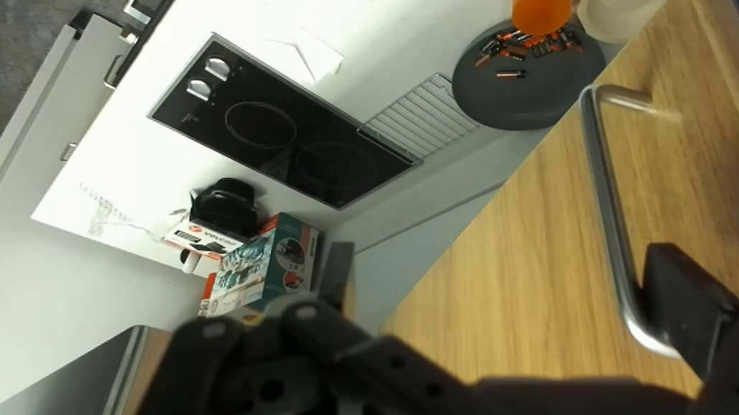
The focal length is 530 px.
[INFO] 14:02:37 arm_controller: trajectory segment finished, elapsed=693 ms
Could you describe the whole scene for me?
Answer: The camera looks down at an angle on a white kitchen counter with a black cooktop, some boxes and a wire rack. A dark round plate holds a pile of small orange and black items that look like batteries. A wood-coloured door with a metal handle fills much of the right side, and blurry dark gripper parts appear along the bottom.
What's the camera's distance to pixel (72, 182)?
Answer: Around 53.2 inches.
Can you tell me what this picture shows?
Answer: It shows a tilted view of a kitchen with a white counter, a black cooktop and a wooden door with a metal handle, seen past a dark gripper.
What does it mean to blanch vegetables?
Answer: Boil them briefly, then cool them in ice water.
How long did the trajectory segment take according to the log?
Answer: The segment took 693 ms.
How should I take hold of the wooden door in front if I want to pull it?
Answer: Grip the long metal bar handle firmly and pull on it steadily.
